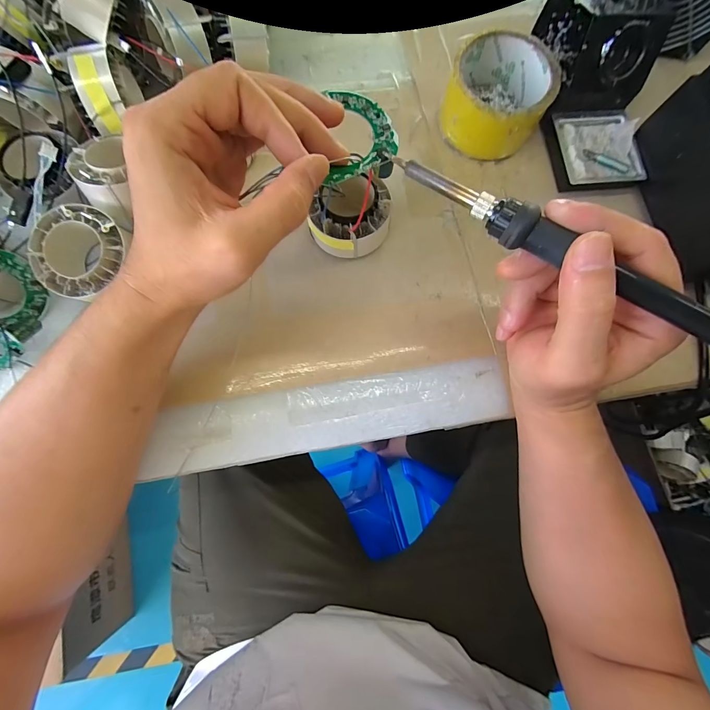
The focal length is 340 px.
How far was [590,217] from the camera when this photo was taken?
6.28 inches

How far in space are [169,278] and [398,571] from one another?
0.408 meters

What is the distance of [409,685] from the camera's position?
297mm

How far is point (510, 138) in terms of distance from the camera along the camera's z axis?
285 mm

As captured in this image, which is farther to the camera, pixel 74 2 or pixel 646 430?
pixel 646 430

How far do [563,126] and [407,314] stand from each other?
216 millimetres

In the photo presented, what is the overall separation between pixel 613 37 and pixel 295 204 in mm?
291

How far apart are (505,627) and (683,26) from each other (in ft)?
1.982

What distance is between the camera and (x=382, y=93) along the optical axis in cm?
32.4

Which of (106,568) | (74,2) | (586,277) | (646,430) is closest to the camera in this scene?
(586,277)

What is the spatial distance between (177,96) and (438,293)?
0.690 feet

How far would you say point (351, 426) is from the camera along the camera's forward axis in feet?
0.866

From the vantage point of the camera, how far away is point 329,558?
0.397 m

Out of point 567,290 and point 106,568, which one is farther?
point 106,568

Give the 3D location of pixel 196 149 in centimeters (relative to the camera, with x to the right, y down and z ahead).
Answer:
(-7.1, -9.3, 15.4)

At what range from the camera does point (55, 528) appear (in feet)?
0.642

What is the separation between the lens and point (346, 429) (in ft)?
0.865

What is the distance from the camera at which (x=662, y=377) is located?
0.905 ft

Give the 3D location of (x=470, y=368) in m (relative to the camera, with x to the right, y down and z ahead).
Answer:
(0.093, 0.011, 0.273)

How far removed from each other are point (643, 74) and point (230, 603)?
630mm

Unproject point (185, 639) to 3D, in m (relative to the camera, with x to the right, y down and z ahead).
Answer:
(-0.189, 0.318, 0.382)

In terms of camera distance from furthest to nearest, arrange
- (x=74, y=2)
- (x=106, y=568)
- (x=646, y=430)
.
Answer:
(x=106, y=568) → (x=646, y=430) → (x=74, y=2)
